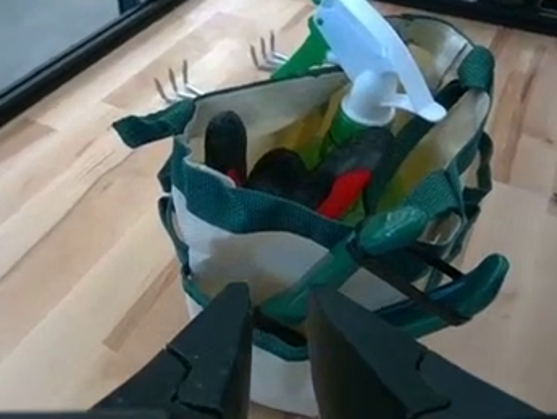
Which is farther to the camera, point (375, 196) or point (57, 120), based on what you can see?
point (57, 120)

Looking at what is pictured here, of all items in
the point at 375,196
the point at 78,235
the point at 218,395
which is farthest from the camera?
the point at 78,235

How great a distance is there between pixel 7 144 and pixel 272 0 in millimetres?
371

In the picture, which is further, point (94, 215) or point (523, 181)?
point (523, 181)

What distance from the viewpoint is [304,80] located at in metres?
0.245

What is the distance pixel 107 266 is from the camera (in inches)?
13.67

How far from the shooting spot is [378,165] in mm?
232

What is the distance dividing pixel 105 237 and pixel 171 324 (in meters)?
0.091

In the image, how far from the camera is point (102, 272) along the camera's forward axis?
0.343m

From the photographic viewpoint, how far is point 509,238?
14.96 inches

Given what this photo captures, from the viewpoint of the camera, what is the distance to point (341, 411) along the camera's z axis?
0.275 feet

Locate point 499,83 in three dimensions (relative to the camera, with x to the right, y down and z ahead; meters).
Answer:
(0.212, -0.122, 0.526)

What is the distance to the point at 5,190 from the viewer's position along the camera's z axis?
395 mm

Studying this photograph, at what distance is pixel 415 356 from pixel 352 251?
94 millimetres

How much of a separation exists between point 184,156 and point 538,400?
0.235 m

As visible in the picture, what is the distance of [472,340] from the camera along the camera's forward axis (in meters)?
0.320

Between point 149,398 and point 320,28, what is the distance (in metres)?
0.217

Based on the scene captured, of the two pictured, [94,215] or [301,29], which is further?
[301,29]

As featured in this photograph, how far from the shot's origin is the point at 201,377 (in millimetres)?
65

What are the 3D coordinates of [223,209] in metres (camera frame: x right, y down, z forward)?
(-0.020, 0.000, 0.182)

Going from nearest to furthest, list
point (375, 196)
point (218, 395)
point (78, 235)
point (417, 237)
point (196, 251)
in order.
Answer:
1. point (218, 395)
2. point (417, 237)
3. point (196, 251)
4. point (375, 196)
5. point (78, 235)

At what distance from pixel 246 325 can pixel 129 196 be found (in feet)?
1.078

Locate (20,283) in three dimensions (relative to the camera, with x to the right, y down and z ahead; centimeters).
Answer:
(-17.2, 4.9, 33.3)
